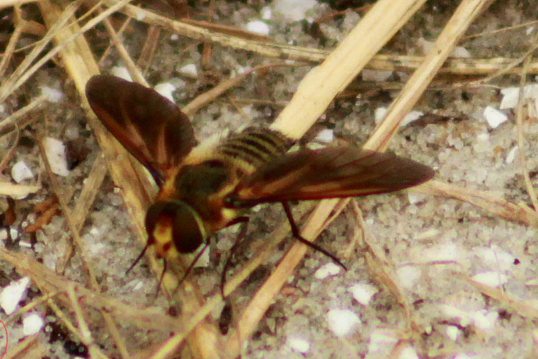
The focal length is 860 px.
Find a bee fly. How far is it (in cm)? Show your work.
Location: (230, 169)
Endpoints: (99, 118), (430, 177)
Span in the image = √((430 - 99)² + (177 - 118)²) = 336 px
True span ≈ 2.3 cm
Distance = focal length × true span / span in the image = 860 × 2.3 / 336 = 5.9 cm
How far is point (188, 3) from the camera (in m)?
0.070
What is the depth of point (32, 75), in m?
0.068
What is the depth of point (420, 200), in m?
0.063
